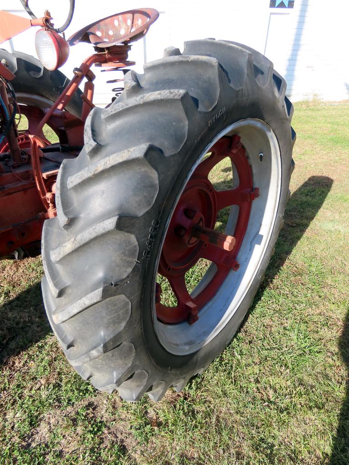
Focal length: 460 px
<question>Is the width of the coil spring above 0.2 feet?</question>
<answer>yes</answer>
<question>Please determine how far apart the coil spring seen at 114,81 and the red wheel hub seen at 202,232 are. Tell me briefly.</question>
<answer>3.2 feet</answer>
<question>How far from the camera would you say the white wheel rim is? Tell me briefly.</question>
<answer>Looks like 5.9 feet.</answer>
<question>How far back from the lens is the coil spring? Tell me briefly.</question>
<answer>Roughly 6.9 feet.</answer>
